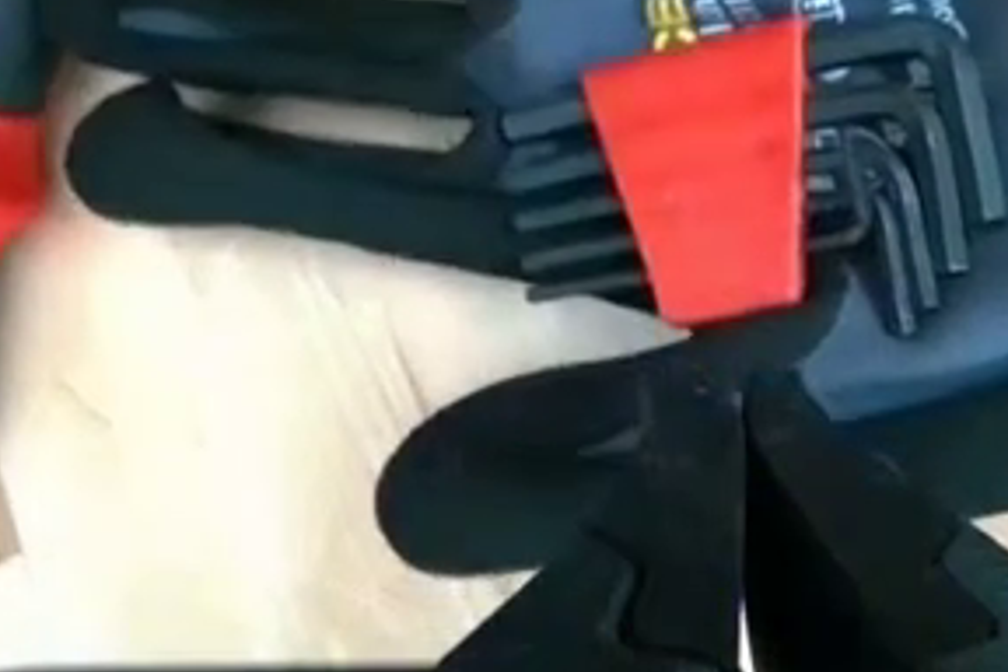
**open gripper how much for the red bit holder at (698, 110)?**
2.2 centimeters

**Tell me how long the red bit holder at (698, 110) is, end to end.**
3.2 centimeters

